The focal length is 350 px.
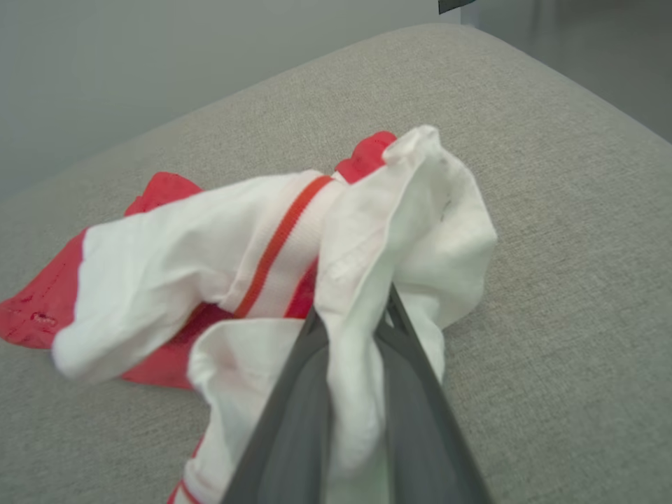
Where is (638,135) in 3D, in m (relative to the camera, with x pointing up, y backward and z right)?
(0.073, -0.203, 0.188)

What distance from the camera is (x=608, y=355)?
0.463 feet

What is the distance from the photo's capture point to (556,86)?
249 millimetres

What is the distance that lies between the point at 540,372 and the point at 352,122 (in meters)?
0.211

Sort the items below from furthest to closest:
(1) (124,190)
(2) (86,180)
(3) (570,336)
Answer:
1. (2) (86,180)
2. (1) (124,190)
3. (3) (570,336)

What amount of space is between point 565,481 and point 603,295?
3.29 inches

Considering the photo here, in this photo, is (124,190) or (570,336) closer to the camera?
(570,336)

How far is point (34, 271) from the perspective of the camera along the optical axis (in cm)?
24.7

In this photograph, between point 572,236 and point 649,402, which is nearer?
point 649,402

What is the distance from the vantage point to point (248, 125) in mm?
303

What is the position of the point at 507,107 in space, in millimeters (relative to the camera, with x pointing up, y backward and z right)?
(106, -246, 125)

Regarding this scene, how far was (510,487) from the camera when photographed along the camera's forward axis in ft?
0.411

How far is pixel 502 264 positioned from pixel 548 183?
6.5cm

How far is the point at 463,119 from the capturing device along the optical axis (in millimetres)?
246

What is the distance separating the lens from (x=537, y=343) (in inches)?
5.97

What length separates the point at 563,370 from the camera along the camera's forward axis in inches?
5.62

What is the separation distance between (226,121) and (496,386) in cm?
30.1

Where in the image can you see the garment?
(192, 246)
